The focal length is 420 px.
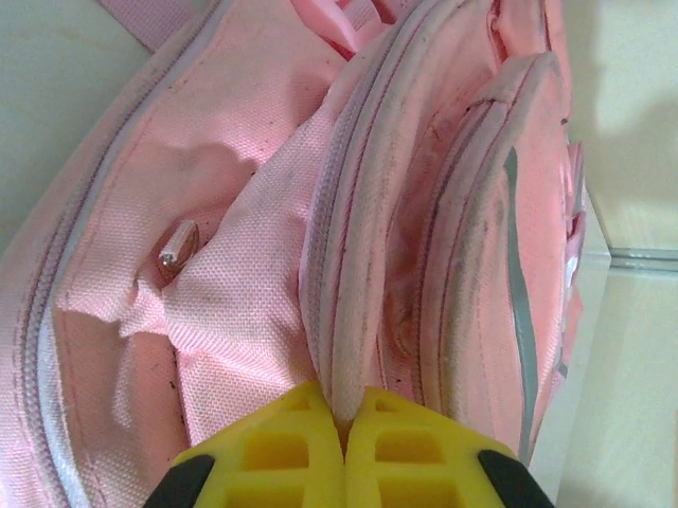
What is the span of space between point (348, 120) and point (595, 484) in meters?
0.752

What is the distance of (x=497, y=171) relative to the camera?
0.108 meters

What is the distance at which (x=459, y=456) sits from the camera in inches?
2.46

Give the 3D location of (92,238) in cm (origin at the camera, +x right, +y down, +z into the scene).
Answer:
(-7.1, -0.4, 11.9)

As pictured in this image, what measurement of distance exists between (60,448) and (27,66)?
0.125 meters

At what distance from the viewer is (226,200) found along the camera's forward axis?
146 mm

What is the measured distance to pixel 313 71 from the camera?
0.577 feet

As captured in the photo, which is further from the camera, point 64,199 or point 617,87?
point 617,87

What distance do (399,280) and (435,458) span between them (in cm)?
4.9

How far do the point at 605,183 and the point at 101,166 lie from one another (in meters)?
0.678

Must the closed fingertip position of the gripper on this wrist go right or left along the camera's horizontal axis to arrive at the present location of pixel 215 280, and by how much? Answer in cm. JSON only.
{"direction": "left", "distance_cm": 3.4}

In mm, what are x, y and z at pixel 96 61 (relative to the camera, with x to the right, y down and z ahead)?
(-91, -71, 155)

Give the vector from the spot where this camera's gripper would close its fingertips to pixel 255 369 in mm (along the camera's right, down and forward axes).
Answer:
(-23, -4, 13)

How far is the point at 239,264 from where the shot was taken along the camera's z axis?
0.107 metres

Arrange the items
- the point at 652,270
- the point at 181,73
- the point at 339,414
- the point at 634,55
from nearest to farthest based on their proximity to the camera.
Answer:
the point at 339,414 → the point at 181,73 → the point at 634,55 → the point at 652,270

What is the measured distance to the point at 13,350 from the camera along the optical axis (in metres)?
0.104

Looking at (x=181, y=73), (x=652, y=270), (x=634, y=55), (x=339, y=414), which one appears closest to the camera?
(x=339, y=414)

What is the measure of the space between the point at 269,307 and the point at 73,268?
2.35 inches

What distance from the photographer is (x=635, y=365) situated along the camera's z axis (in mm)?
668

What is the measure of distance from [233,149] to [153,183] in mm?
33

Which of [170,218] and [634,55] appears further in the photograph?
[634,55]

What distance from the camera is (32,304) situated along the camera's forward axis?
10.8 cm

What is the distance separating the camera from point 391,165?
9.0 cm

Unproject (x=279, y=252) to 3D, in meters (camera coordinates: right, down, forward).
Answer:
(-0.015, 0.000, 0.104)

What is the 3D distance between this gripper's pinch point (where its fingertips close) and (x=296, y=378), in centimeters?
1.4

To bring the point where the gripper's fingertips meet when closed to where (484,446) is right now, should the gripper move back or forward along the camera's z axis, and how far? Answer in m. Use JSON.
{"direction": "back", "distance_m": 0.029}

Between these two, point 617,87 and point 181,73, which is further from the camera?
point 617,87
